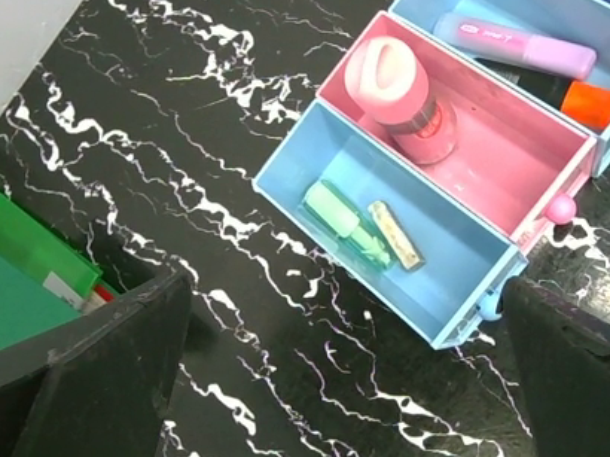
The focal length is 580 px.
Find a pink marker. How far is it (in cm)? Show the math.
Pixel: (494, 42)
Edge pixels: (434, 27), (592, 66)
Apparent size = √((592 − 434)² + (66 − 27)²) = 163 px
Physical size ≈ 11.6 cm
Depth = focal length × physical size / apparent size = 580 × 11.6 / 163 = 41.3 cm
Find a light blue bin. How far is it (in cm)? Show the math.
Pixel: (445, 296)
Edge pixels: (280, 147), (497, 314)
Apparent size = √((497 − 280)² + (314 − 147)²) = 274 px
Physical size ≈ 18.2 cm
Depth = focal length × physical size / apparent size = 580 × 18.2 / 274 = 38.5 cm
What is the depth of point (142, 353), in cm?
11.8
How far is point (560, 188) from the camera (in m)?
0.335
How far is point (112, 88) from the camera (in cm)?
55.5
